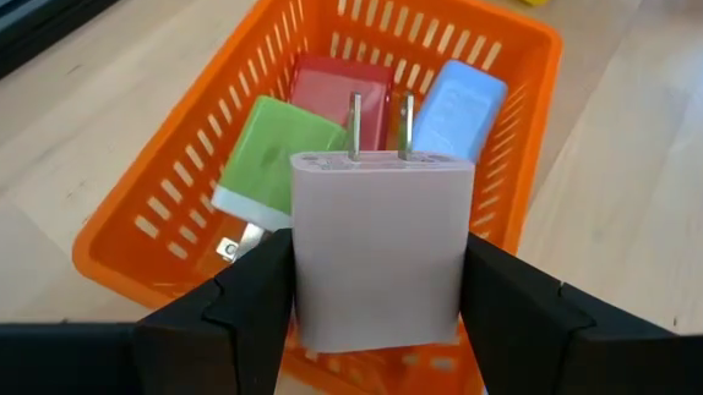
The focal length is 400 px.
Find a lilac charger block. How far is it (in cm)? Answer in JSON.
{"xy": [383, 248], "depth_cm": 8.2}
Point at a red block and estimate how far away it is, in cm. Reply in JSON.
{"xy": [338, 87], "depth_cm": 17.0}
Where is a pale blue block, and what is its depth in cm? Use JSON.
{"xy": [464, 104], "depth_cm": 14.8}
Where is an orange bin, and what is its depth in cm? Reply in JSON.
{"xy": [161, 219], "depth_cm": 13.2}
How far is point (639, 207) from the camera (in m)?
0.19
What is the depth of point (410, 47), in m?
0.18
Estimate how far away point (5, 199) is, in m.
0.17
